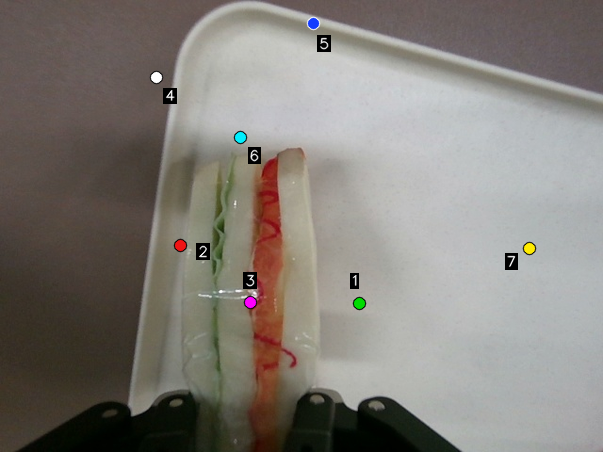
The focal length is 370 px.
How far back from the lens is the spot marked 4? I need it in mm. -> 175 mm.
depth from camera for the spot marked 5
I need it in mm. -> 161 mm.
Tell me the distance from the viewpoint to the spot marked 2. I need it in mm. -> 194 mm.
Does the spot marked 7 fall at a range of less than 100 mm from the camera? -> No.
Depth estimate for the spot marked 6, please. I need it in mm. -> 177 mm.
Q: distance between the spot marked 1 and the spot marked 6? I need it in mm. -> 106 mm.
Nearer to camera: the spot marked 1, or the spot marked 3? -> The spot marked 3.
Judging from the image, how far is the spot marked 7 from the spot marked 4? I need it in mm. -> 202 mm.
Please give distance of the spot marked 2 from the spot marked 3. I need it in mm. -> 87 mm.
